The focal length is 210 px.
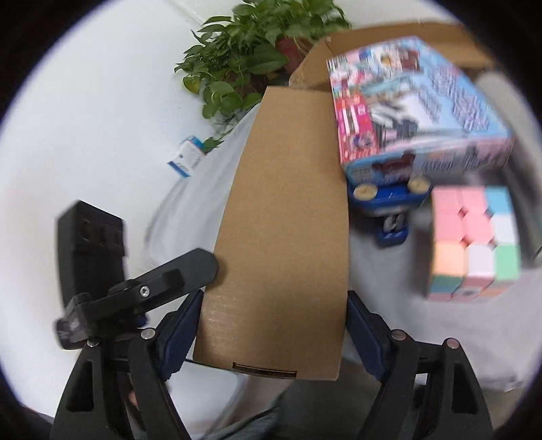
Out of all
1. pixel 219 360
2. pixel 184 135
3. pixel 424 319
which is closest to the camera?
pixel 219 360

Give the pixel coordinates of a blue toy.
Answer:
(390, 203)

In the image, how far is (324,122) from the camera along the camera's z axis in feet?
0.49

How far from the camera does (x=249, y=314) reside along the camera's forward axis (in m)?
0.09

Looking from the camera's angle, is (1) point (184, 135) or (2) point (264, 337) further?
(1) point (184, 135)

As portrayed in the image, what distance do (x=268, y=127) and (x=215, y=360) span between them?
156 mm

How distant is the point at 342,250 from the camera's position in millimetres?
107

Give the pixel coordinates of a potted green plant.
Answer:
[251,58]

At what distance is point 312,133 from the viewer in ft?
0.47

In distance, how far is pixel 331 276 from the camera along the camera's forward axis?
101mm

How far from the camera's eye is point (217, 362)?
78mm

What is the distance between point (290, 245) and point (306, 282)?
0.068 ft

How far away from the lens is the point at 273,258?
104 mm

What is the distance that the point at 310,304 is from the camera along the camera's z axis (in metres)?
0.10

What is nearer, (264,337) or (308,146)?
(264,337)

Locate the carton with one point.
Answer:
[417,105]

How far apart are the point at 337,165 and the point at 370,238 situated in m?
0.07

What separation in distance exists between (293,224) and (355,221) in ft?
0.30

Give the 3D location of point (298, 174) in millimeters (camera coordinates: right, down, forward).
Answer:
(17, -35, 127)

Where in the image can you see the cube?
(474, 244)

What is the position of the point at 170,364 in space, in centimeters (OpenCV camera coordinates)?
(-3.8, 5.0, 5.9)
